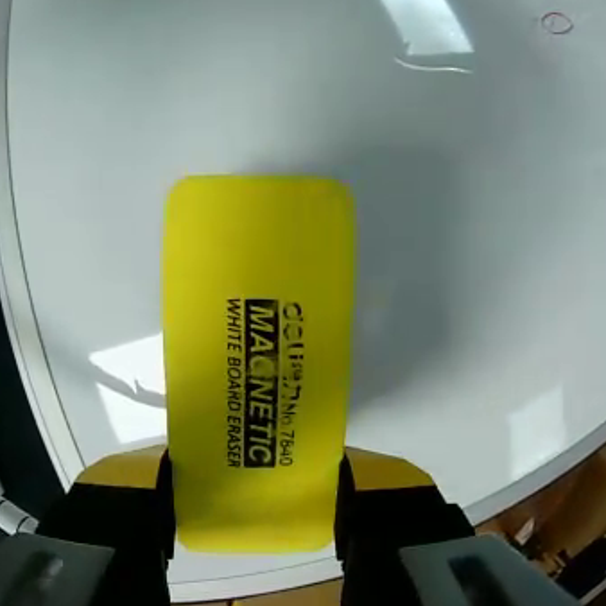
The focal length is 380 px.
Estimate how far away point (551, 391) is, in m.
0.149
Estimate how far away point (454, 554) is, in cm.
4.9
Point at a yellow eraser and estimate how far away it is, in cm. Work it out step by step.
Position in the image: (259, 248)
Edges: (165, 363), (348, 363)
Size in pixels = 348 - 165 = 183 px
Actual size: about 4.3 cm
Distance = focal length * actual size / size in pixels = 380 * 4.3 / 183 = 8.9 cm
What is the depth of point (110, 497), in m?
0.070
